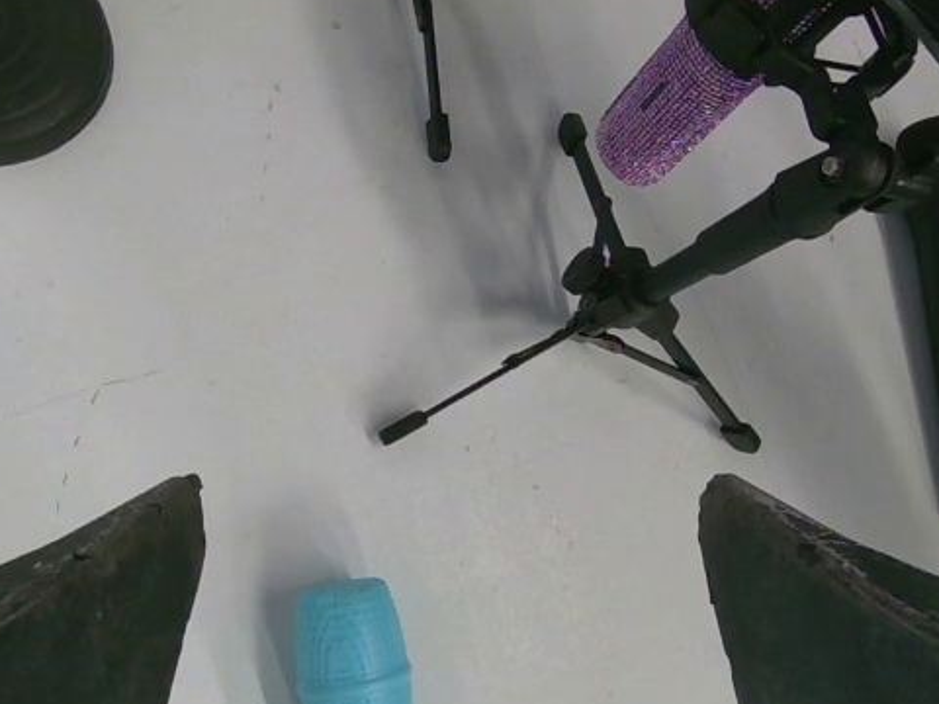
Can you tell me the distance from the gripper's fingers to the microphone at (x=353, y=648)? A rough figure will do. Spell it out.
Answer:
one hundred ninety millimetres
